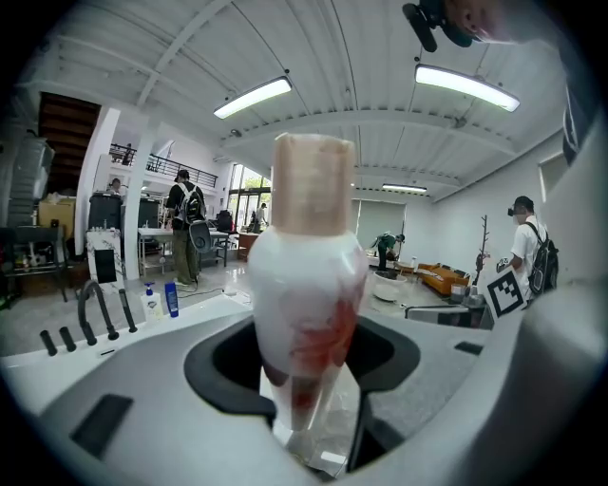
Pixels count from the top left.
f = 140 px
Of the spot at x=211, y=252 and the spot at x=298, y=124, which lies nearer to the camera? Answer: The spot at x=298, y=124
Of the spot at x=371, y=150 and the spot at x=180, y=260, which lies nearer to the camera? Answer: The spot at x=180, y=260
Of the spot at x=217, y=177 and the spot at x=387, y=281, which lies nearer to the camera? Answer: The spot at x=387, y=281
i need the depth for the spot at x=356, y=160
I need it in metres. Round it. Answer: About 3.0 meters
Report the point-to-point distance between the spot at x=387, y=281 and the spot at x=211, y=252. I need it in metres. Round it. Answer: About 3.7 meters
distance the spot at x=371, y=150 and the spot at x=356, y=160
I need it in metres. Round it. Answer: About 0.6 meters
